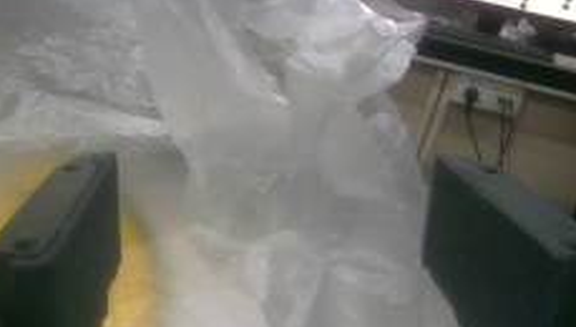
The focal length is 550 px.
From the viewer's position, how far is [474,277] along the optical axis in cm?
9.3

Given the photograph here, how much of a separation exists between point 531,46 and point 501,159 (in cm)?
36.1

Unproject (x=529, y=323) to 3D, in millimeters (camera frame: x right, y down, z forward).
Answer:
(33, 22, 80)

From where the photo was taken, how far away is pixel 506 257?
0.280 feet

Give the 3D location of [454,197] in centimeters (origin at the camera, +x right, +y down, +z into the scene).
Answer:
(2.9, 0.6, 10.1)

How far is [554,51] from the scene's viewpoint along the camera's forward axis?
1.645 metres

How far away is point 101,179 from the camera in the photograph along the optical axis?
9.1 centimetres

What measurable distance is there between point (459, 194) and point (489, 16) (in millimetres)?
1772

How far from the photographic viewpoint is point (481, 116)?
1540 mm

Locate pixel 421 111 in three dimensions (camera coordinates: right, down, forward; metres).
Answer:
(0.370, -0.146, 1.591)

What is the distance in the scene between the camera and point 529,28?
1.706 m

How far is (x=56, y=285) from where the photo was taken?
0.225 feet

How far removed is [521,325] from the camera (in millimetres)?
82

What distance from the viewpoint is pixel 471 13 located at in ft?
5.668

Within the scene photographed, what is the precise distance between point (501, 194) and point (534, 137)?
156.1cm
